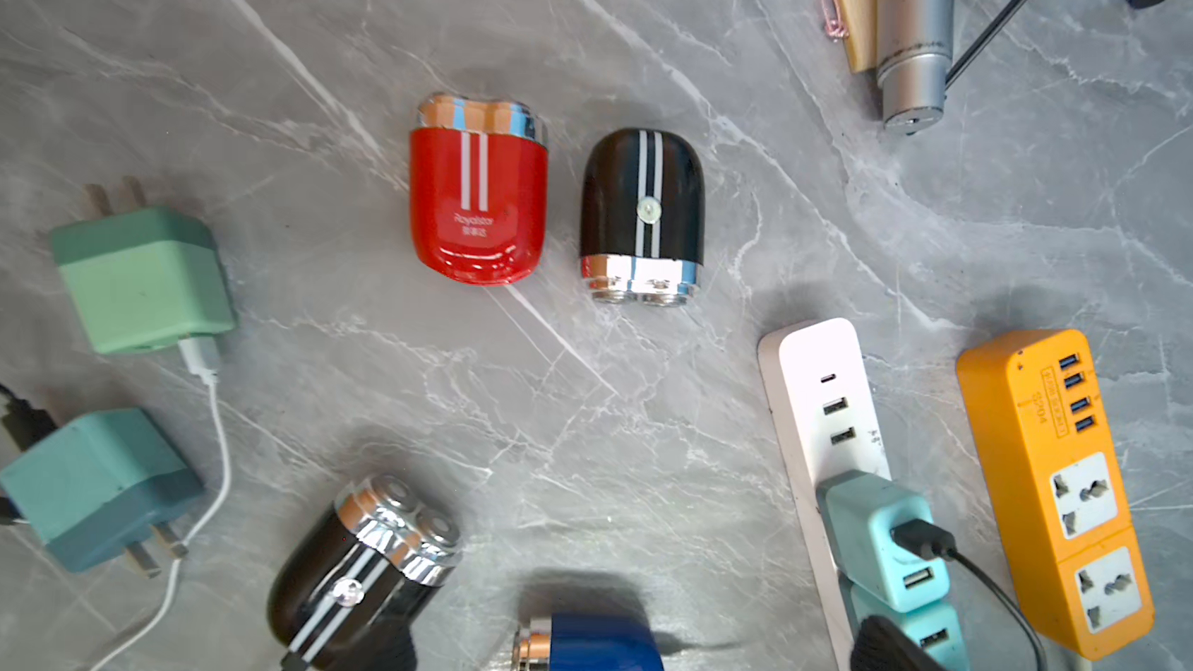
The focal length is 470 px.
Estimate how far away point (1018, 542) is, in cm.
25.9
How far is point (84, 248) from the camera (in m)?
0.177
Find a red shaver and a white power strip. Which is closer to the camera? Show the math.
Red shaver: at (480, 153), depth ≈ 18.9 cm
White power strip: at (810, 356), depth ≈ 22.0 cm
Compare the depths: 18.9 < 22.0
Closer: red shaver
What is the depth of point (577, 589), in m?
0.235
